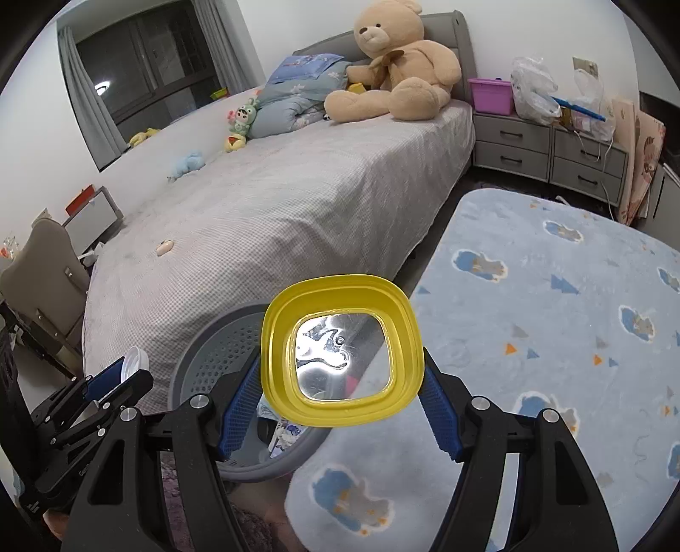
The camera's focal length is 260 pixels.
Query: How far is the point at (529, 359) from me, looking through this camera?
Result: about 23.2 centimetres
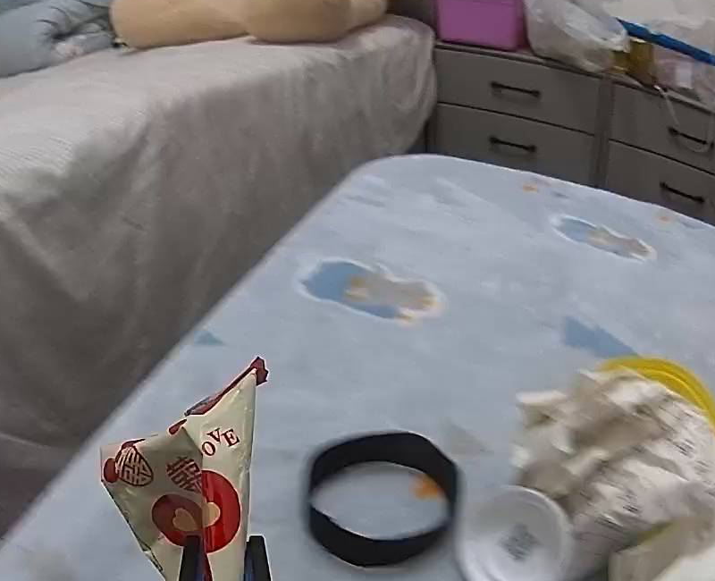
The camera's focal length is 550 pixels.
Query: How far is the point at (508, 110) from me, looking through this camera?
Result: about 136.4 centimetres
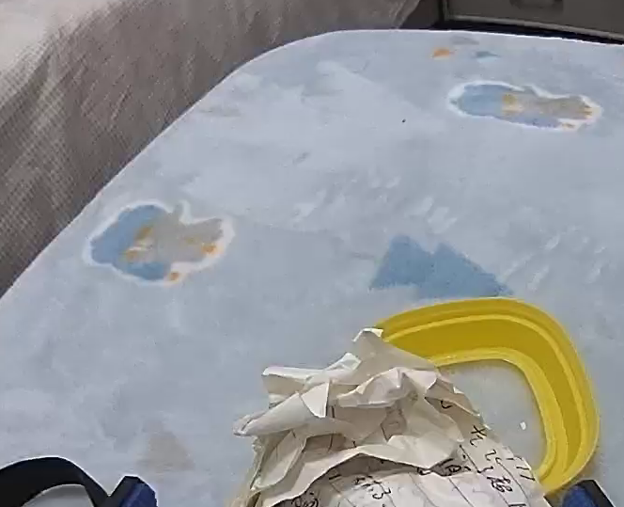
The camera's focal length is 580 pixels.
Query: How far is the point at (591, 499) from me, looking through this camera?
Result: about 9.0 centimetres
